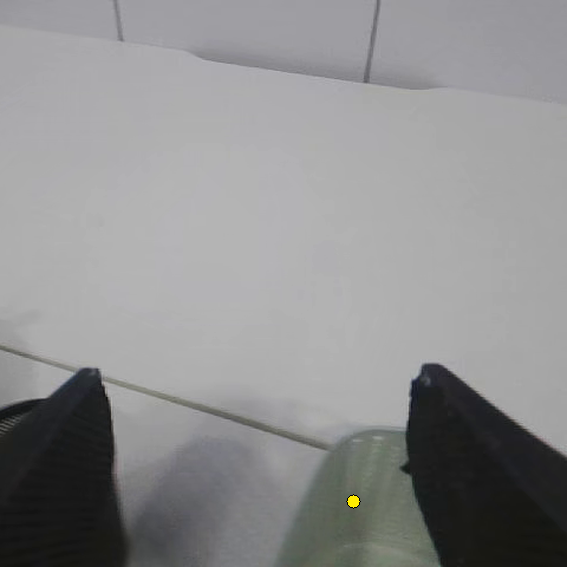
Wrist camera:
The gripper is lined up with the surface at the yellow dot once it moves 0.059 m right and 0.193 m down.
